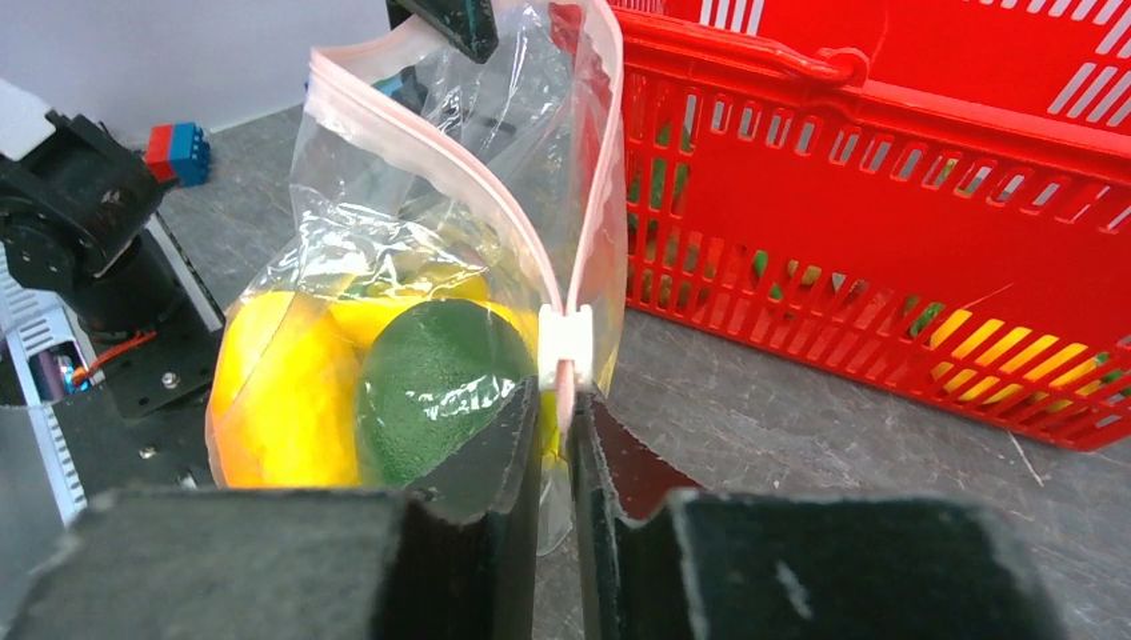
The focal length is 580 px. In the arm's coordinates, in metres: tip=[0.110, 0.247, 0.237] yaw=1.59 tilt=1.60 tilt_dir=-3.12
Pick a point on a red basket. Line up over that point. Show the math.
Red basket: pixel (882, 223)
Going straight down, the gripper lands at: (556, 386)
Error right in the image ≈ 0.180 m
Error up in the image ≈ 0.162 m
Image right, in the arm's axes = (cos(yaw), sin(yaw)) = (cos(1.59), sin(1.59)) = (-0.019, 1.000)
Image up, in the arm's axes = (-sin(yaw), cos(yaw)) = (-1.000, -0.019)
Move = error right × image right + error up × image up = 0.180 × (-0.019, 1.000) + 0.162 × (-1.000, -0.019) = (-0.165, 0.177) m
New position = tip + move = (0.110, 0.247) + (-0.165, 0.177) = (-0.055, 0.424) m
Distance to move = √((-0.165)² + 0.177²) = 0.242 m
Lined up before moving (within 0.02 m)? 0.242 ≥ 0.02, so no
